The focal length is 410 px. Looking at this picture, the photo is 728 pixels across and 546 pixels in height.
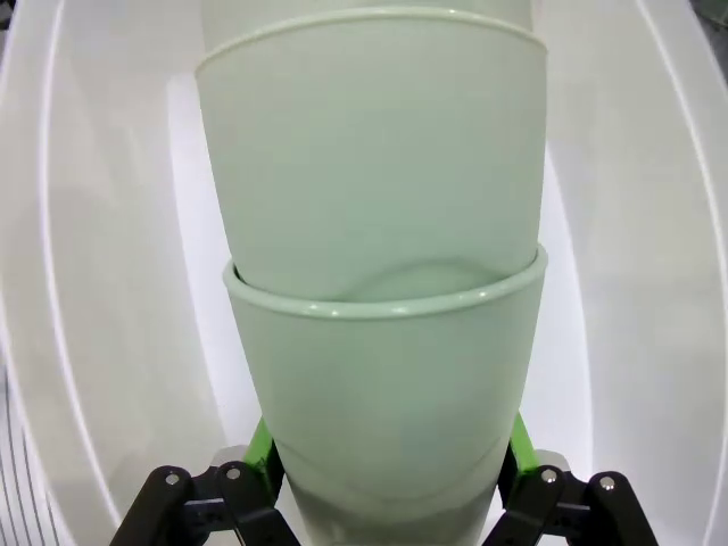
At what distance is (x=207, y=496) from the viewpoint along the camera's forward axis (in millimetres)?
85

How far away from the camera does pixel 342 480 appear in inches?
3.33

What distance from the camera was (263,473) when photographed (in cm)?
9.7

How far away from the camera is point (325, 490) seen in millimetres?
89

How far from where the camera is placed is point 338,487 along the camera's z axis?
8.6 cm

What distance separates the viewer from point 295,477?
9.5 centimetres

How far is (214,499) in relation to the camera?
85mm

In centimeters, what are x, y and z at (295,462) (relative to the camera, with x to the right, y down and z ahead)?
(-1.7, 4.2, 9.1)

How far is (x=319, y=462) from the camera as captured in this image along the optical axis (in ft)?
0.278

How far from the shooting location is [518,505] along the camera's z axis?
82mm
